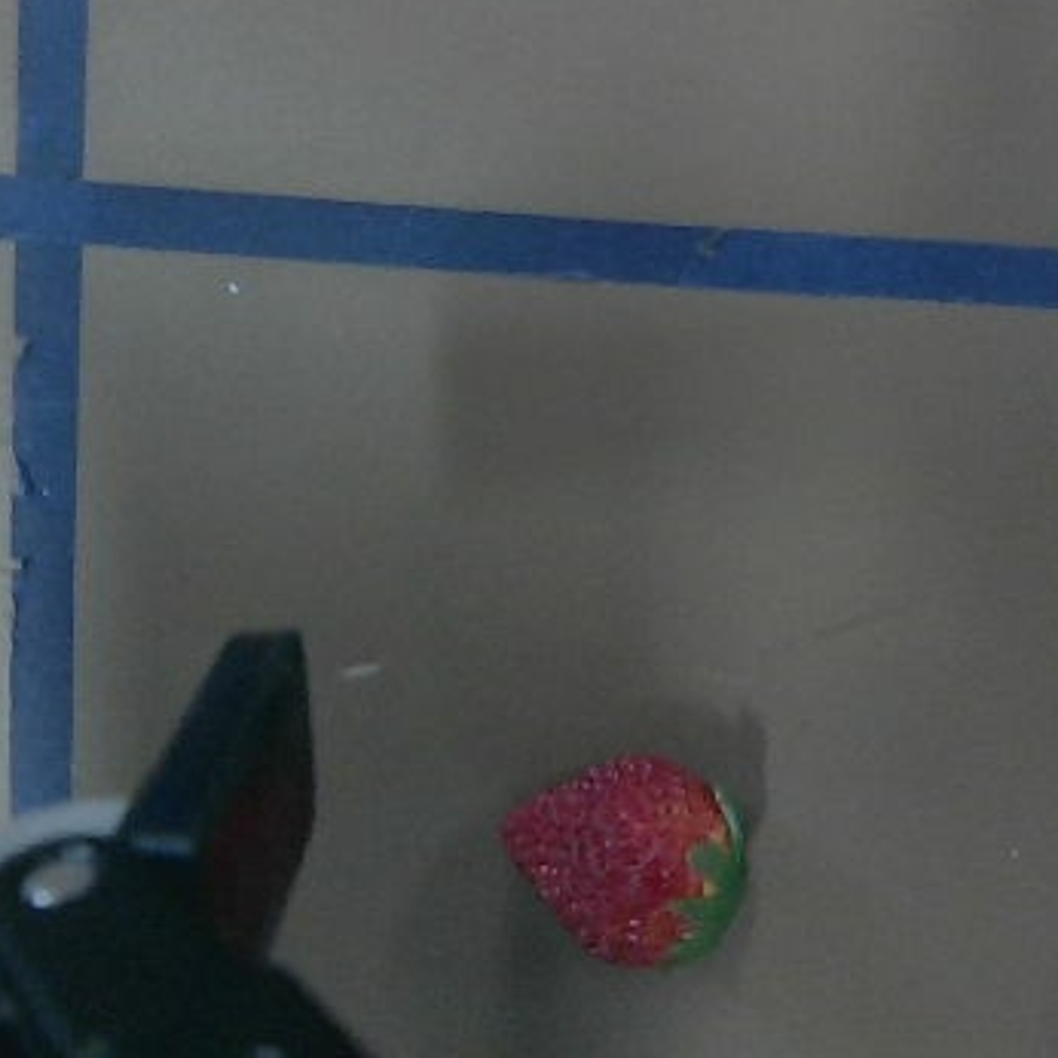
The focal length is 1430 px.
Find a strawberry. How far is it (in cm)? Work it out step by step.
Position in the image: (628, 845)
Endpoints: (578, 778), (711, 946)
Size in pixels = √((711 - 578)² + (946 - 778)²) = 214 px
Physical size ≈ 3.4 cm
Depth = focal length × physical size / size in pixels = 1430 × 3.4 / 214 = 22.7 cm
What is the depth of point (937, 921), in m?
0.251
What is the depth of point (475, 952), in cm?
24.6
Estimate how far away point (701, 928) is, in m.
0.231
